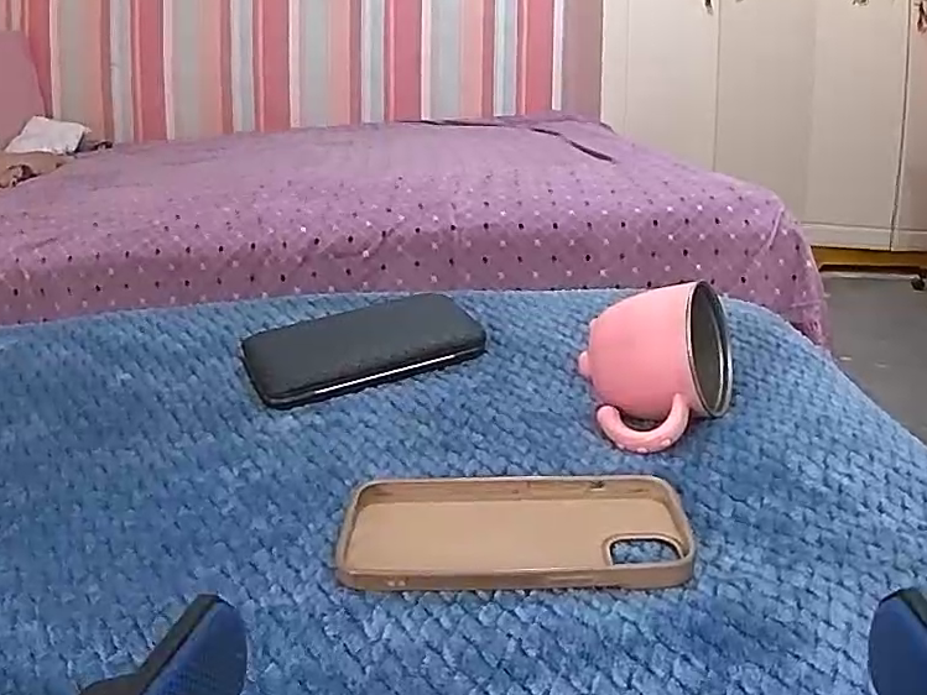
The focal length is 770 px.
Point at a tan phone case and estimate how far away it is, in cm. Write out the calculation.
Pixel: (514, 533)
Opposite edges: (338, 535), (692, 531)
Span in pixels = sqrt((692 - 338)**2 + (535 - 531)**2) = 354 px
Physical span ~ 15.7 cm
Distance from the camera = focal length * physical span / span in pixels = 770 * 15.7 / 354 = 34.1 cm
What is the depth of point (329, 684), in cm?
24.6
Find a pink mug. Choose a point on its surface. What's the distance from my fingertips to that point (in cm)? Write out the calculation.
Where the fingertips would meet: pixel (551, 588), depth ~ 13.1 cm
Pink mug: pixel (660, 369), depth ~ 41.0 cm
Ahead = object depth - fingertip depth = 41.0 - 13.1 = 27.9 cm
Right of the fingertips ~ 5.8 cm
Down from the fingertips ~ -4.6 cm
Straight-line distance = sqrt(ahead**2 + right**2 + down**2) = sqrt(27.9**2 + 5.8**2 + (-4.6)**2) = 28.9 cm
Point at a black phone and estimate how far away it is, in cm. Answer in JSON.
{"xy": [363, 348], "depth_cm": 48.4}
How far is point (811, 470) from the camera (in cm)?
37.8
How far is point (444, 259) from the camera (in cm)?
111.1
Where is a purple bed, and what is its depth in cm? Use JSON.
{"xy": [258, 220], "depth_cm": 109.1}
